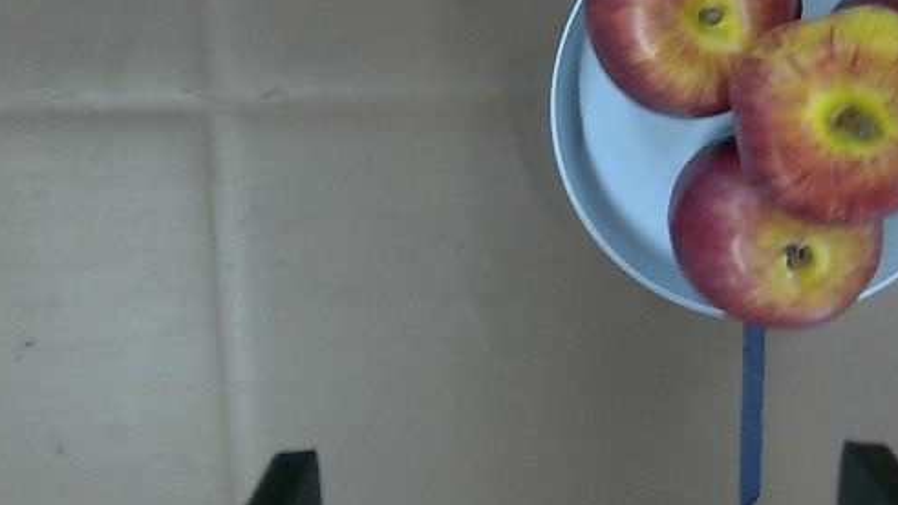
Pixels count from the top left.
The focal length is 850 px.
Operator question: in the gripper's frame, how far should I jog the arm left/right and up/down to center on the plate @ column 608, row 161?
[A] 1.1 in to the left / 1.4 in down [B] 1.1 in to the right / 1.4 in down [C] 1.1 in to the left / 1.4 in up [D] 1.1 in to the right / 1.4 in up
D
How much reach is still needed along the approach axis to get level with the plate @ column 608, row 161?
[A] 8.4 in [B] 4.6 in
A
